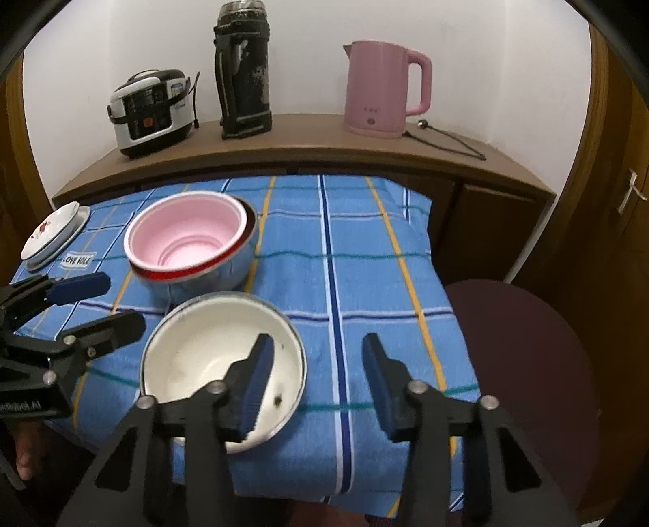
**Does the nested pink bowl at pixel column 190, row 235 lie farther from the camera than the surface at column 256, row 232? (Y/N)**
Y.

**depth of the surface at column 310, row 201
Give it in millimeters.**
339mm.

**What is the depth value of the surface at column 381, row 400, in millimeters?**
82mm.

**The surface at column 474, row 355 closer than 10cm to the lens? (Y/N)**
N.

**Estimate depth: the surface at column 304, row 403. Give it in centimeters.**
15.9cm.

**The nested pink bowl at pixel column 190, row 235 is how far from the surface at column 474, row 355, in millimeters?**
420mm.

